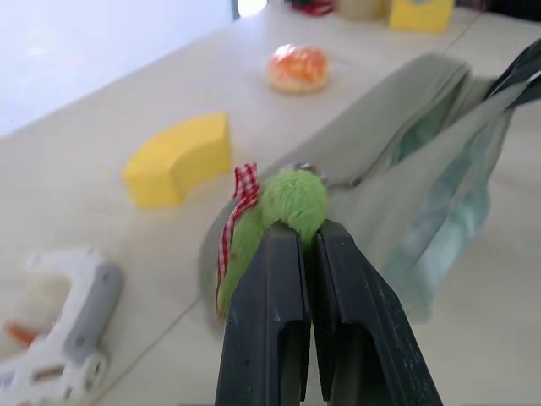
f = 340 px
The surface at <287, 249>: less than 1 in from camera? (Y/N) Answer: N
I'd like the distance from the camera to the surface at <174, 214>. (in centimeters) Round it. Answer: ~35 cm
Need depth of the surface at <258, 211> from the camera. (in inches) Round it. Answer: ~4 in
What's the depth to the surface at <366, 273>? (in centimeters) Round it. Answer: ~7 cm
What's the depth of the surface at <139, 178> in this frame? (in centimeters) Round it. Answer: ~32 cm
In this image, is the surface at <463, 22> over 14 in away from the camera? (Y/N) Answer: Y
